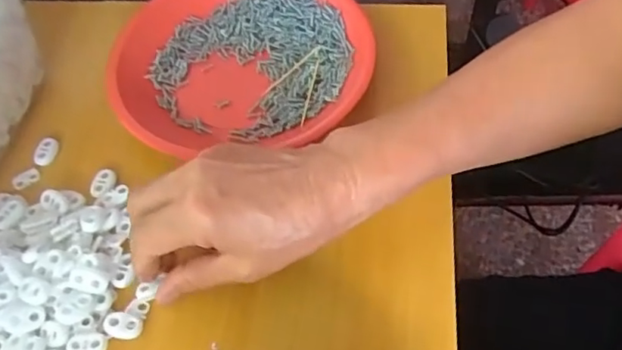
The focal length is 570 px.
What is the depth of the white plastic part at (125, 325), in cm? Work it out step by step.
Endpoints: (102, 325), (143, 325)
Physical size ≈ 2.4 cm
Size in the image = 143 - 102 = 41 px
Depth = focal length * physical size / size in the image = 570 * 2.4 / 41 = 33.4 cm
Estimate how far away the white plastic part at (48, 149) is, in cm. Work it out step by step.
Endpoints: (53, 138), (38, 165)
Physical size ≈ 2.3 cm
Size in the image = sqrt((53 - 38)^2 + (165 - 138)^2) = 31 px
Depth = focal length * physical size / size in the image = 570 * 2.3 / 31 = 42.3 cm
